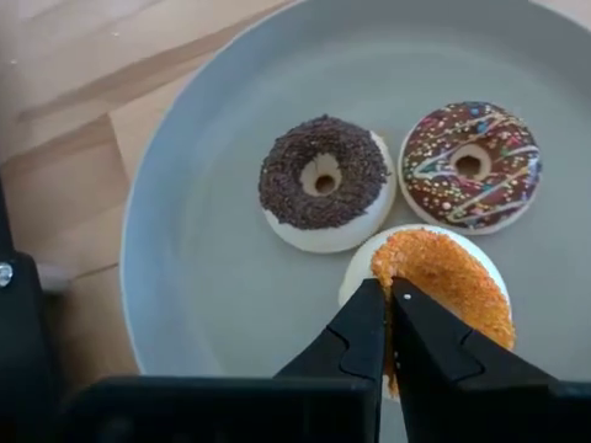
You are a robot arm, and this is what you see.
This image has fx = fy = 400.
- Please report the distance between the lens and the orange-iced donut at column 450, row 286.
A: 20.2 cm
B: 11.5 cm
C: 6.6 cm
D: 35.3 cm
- B
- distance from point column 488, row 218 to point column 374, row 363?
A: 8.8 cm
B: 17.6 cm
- A
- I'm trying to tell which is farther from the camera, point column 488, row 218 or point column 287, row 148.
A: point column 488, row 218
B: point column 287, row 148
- B
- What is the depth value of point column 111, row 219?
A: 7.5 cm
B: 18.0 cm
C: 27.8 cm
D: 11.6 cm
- B
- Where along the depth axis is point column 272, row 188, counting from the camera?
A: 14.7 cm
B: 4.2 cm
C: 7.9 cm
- A
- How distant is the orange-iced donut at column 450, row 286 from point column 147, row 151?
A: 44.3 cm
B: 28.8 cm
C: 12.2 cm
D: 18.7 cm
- C
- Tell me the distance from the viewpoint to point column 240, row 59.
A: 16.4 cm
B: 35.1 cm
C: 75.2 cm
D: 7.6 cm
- A
